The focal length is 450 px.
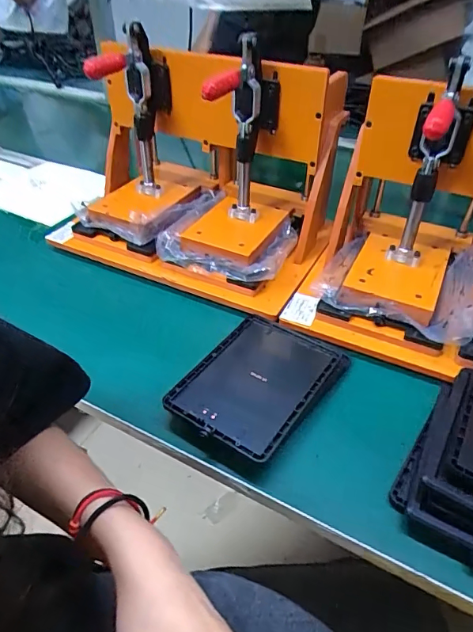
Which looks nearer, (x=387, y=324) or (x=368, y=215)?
(x=387, y=324)

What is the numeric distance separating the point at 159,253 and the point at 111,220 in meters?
0.098

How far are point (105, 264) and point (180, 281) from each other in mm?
127

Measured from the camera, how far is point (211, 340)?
60.0 centimetres

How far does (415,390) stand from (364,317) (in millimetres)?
96

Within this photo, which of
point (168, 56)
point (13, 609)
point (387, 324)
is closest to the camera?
point (13, 609)

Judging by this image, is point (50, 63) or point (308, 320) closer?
point (308, 320)

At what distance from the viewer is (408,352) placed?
502 mm

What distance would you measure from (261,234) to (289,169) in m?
0.312

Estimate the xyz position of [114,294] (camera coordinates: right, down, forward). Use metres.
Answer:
(-0.176, -0.031, 0.653)

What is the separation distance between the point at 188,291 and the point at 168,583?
38.9 cm

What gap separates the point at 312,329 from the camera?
535 mm

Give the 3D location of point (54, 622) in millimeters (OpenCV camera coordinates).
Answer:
(-143, 242, 357)

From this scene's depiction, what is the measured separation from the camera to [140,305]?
2.095 feet

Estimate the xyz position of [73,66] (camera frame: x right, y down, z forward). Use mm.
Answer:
(-545, -833, 1509)

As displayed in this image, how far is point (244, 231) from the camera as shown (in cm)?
60.5

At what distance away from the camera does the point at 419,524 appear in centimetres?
36.7

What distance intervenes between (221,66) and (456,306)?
1.255ft

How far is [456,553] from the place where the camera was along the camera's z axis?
13.98 inches

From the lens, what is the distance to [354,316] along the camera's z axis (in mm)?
522

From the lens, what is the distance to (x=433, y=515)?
36.0 cm

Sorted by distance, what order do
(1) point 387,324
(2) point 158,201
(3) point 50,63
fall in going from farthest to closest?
(3) point 50,63
(2) point 158,201
(1) point 387,324
